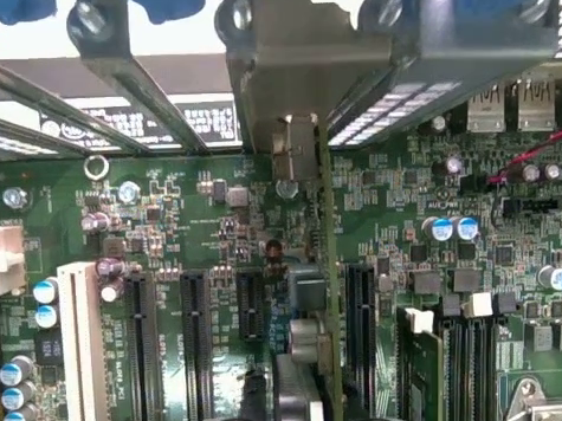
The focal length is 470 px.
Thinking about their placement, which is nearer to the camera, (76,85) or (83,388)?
(76,85)

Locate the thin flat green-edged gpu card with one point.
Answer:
(330, 311)

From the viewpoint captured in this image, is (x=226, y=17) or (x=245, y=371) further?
(x=245, y=371)

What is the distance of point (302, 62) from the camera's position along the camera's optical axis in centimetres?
7.1

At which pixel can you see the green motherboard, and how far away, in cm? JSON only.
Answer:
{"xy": [193, 240], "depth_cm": 17.3}

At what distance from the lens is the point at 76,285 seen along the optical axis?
157 mm

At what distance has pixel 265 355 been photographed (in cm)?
17.4

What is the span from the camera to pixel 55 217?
17.0 cm

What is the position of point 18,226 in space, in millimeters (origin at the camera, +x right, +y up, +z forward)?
(-96, -6, 168)

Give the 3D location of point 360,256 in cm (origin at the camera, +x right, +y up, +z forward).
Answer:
(3.0, -1.7, 17.7)

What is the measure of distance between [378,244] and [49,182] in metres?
0.12

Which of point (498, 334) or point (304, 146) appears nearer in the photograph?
point (304, 146)

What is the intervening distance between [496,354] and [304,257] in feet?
0.27

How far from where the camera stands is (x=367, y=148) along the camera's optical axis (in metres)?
0.18

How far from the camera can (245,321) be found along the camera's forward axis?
165 millimetres

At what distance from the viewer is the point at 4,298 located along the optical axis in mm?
168

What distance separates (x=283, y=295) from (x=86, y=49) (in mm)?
125

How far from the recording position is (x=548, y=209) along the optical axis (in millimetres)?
171

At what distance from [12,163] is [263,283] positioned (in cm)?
10.2
